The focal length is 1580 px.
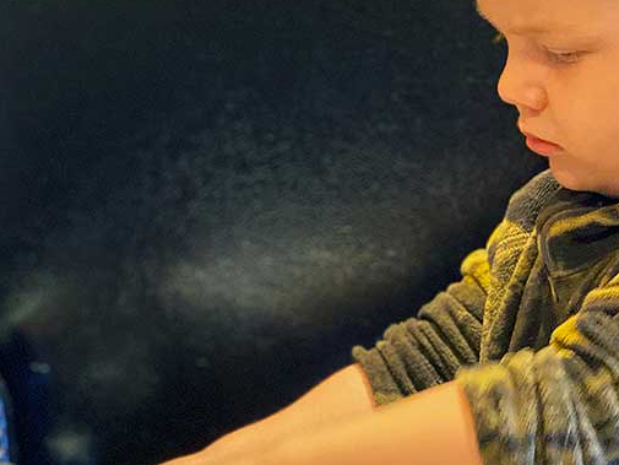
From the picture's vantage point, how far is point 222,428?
1.10m

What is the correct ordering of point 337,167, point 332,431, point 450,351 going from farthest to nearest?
point 337,167 → point 450,351 → point 332,431

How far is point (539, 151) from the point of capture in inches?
28.4

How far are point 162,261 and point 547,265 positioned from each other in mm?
397

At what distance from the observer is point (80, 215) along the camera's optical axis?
1.09 m

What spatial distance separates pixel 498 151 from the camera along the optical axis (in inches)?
40.8

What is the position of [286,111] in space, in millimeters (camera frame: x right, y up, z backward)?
(-16, 80, -1053)

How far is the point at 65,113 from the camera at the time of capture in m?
1.08

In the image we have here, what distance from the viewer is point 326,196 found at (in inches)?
41.7

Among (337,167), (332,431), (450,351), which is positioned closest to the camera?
(332,431)

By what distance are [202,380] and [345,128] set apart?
8.0 inches

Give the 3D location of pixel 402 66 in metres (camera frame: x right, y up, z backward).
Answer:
(0.06, 0.11, -1.04)

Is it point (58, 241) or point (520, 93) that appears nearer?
point (520, 93)

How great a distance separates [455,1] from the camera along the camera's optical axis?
1.02 metres

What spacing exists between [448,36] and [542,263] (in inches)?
11.8

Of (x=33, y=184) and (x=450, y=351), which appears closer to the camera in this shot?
(x=450, y=351)

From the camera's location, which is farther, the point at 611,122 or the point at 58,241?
the point at 58,241

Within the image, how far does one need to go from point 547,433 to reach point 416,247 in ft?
1.54

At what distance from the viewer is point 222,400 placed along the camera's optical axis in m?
1.09

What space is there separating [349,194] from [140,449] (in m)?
0.24

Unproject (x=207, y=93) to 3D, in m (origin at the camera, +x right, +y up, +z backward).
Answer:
(-0.07, 0.09, -1.06)

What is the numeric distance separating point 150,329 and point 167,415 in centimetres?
6

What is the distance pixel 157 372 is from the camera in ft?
3.60
